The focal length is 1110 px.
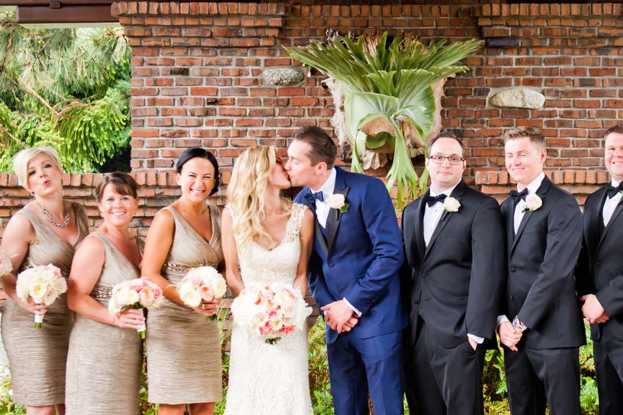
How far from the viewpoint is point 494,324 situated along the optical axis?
225 inches

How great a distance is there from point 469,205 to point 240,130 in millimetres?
4202

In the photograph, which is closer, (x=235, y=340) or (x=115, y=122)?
(x=235, y=340)

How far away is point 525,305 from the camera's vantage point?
5628 millimetres

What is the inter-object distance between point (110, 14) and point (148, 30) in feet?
5.24

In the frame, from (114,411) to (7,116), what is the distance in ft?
52.6

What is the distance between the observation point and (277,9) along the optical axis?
9.44 meters

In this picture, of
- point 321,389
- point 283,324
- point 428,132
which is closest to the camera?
point 283,324

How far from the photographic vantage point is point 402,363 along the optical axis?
6060mm

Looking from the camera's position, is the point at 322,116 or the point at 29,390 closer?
the point at 29,390

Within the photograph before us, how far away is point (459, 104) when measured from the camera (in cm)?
951

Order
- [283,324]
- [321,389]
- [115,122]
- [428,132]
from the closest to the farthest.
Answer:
1. [283,324]
2. [321,389]
3. [428,132]
4. [115,122]

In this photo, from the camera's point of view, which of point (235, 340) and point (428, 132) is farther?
point (428, 132)

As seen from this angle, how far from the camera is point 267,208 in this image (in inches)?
235

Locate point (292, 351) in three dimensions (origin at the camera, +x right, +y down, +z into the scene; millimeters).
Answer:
(-97, 764, 5935)

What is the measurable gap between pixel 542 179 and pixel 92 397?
2600mm

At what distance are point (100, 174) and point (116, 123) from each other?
16.7m

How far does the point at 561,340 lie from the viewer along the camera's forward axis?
5616mm

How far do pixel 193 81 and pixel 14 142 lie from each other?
1302 centimetres

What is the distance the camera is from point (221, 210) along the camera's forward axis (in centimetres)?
627

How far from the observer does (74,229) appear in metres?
6.23

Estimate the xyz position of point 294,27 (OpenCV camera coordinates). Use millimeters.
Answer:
(-140, -1543, 9546)

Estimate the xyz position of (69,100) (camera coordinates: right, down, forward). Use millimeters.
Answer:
(-4485, -1997, 21339)
